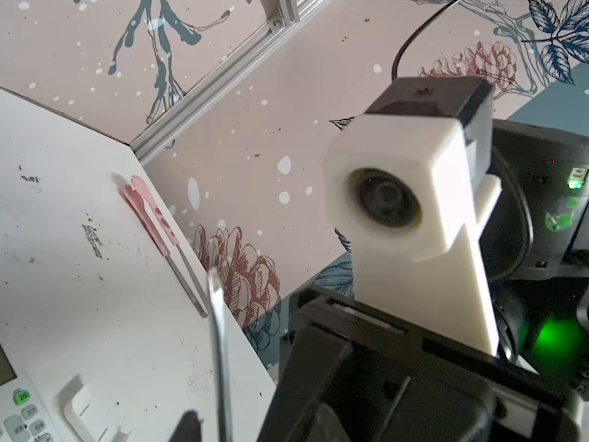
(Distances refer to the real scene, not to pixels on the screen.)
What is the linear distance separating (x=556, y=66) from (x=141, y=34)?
2.336ft

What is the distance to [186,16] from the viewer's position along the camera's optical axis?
2.026ft

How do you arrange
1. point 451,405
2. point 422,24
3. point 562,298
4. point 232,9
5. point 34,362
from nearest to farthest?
point 451,405
point 562,298
point 34,362
point 232,9
point 422,24

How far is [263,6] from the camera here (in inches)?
28.52

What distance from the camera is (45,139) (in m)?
0.467

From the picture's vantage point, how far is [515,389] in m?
0.127

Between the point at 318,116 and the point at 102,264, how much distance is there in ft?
1.643

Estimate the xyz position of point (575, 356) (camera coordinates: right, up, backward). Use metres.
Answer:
(0.137, -0.062, -0.206)

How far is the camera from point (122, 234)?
0.502 m

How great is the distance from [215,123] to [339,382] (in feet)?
2.409

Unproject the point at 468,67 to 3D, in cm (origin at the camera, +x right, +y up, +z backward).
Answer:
(31.4, 26.5, -72.8)

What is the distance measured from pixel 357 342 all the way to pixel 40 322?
28.4 centimetres

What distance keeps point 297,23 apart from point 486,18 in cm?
35.1

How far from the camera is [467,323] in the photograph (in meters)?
0.132

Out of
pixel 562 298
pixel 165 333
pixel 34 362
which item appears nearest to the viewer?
pixel 562 298

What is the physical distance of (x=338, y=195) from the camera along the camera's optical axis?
0.112 meters

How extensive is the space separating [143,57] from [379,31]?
1.488 feet

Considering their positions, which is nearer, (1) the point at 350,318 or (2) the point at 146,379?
(1) the point at 350,318

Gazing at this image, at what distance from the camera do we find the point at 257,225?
2.538 feet

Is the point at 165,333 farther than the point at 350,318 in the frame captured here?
Yes

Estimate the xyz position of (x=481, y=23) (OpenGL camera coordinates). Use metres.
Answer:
(0.338, 0.341, -0.728)

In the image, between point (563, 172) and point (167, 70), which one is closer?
point (563, 172)

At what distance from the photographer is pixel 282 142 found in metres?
0.774
